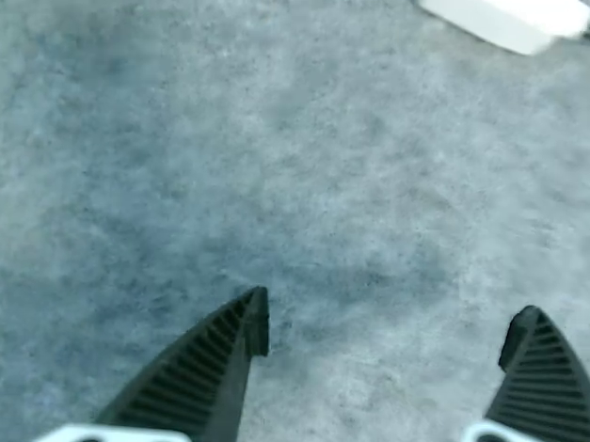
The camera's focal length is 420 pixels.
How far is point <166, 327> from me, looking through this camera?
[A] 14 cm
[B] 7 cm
A
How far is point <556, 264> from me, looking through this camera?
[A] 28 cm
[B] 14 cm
B
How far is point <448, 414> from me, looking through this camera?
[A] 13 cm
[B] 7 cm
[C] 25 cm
A
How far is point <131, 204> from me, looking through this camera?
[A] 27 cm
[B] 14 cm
B
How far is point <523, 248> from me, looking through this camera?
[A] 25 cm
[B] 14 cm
B
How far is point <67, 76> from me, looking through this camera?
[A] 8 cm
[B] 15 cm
B
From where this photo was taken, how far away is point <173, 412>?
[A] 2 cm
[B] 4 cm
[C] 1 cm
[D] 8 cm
D
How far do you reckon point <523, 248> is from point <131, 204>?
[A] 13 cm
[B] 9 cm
A
